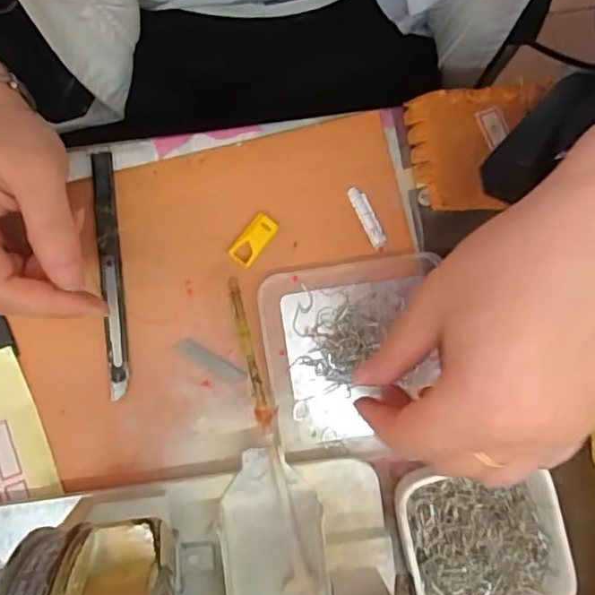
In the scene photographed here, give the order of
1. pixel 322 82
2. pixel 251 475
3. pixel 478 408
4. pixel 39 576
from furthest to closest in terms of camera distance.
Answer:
pixel 322 82 > pixel 251 475 > pixel 478 408 > pixel 39 576

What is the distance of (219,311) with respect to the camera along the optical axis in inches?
12.89

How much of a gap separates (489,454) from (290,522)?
116 millimetres

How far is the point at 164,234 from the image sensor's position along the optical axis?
0.323 meters

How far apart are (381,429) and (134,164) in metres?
0.194

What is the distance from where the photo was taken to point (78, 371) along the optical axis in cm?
31.7

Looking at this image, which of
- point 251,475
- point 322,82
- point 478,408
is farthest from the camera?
point 322,82

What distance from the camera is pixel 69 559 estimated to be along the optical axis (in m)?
0.167

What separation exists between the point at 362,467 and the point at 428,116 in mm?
197

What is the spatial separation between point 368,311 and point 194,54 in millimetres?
251

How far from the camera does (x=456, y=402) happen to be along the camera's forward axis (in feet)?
0.735

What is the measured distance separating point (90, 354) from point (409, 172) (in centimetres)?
20.9

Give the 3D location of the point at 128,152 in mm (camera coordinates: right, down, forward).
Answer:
(-97, -83, 320)

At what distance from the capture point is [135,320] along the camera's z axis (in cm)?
31.9

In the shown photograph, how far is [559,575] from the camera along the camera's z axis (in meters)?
0.325

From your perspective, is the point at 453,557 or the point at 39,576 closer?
the point at 39,576

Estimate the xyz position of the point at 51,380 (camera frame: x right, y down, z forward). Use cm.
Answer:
(-13.6, 4.6, 31.5)

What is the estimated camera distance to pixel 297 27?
17.28 inches

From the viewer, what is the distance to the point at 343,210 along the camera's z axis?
33.3 centimetres

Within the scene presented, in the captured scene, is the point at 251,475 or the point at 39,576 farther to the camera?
the point at 251,475

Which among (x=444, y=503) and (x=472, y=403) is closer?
(x=472, y=403)

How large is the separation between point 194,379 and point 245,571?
0.332ft

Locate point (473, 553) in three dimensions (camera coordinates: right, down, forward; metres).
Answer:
(0.089, 0.130, 0.313)
